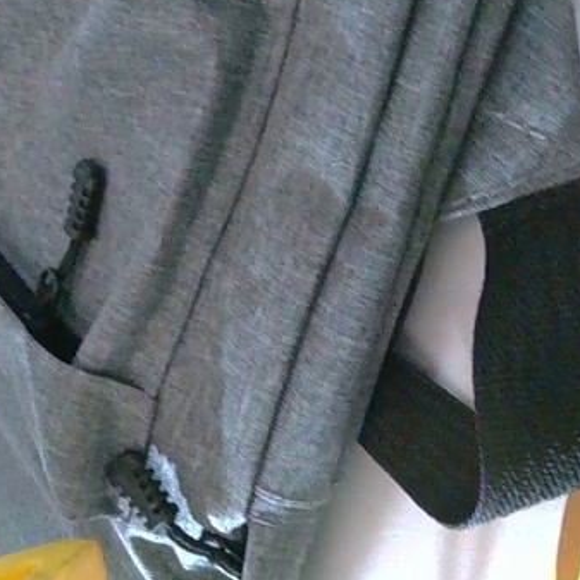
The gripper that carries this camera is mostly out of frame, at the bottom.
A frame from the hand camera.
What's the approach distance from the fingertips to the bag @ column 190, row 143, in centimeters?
8.4 centimeters
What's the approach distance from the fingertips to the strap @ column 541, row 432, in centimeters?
2.9 centimeters
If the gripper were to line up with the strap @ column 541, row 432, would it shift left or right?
right
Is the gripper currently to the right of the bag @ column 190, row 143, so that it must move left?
yes
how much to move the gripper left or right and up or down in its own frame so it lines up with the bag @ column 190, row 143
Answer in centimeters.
left 3.4 centimeters, then up 4.3 centimeters
